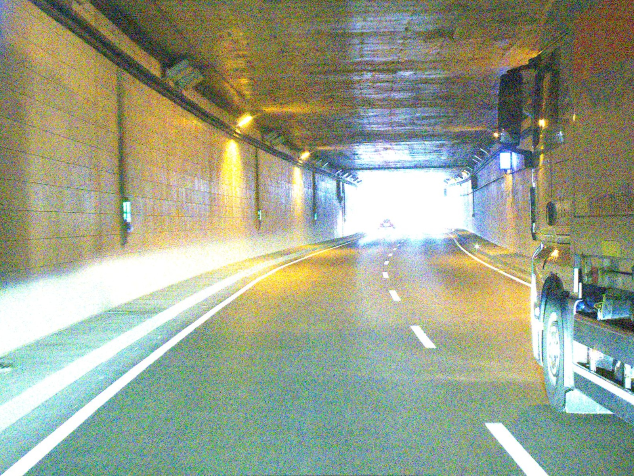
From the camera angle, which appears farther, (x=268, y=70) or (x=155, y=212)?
(x=268, y=70)

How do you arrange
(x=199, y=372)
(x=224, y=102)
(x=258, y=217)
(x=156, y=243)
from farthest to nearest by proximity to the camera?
(x=258, y=217) → (x=224, y=102) → (x=156, y=243) → (x=199, y=372)

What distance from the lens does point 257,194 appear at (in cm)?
4231

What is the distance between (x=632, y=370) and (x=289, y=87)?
24673mm

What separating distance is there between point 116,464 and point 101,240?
991 centimetres

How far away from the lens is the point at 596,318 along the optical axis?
9784 millimetres

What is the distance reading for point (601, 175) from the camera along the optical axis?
355 inches

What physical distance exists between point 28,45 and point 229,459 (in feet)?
16.5

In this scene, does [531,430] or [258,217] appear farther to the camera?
[258,217]

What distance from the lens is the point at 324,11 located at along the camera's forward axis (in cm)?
2074

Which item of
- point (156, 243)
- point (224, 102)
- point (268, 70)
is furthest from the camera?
point (224, 102)

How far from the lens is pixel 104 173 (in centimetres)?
1830

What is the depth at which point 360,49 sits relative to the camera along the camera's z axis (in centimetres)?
2560

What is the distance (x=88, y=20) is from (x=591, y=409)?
9.16 meters

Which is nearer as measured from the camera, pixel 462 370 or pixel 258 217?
pixel 462 370

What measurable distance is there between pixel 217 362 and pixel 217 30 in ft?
32.0

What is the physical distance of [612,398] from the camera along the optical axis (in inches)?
348

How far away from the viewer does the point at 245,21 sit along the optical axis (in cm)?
2141

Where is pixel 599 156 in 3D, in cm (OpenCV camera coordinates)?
(186, -54, 893)

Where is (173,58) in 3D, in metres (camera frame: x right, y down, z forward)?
(-2.65, -3.29, 25.12)

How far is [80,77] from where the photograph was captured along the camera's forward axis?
16698 millimetres

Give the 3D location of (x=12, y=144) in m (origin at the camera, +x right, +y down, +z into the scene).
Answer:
(-2.94, -0.90, 13.10)

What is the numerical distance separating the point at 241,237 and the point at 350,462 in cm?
2953
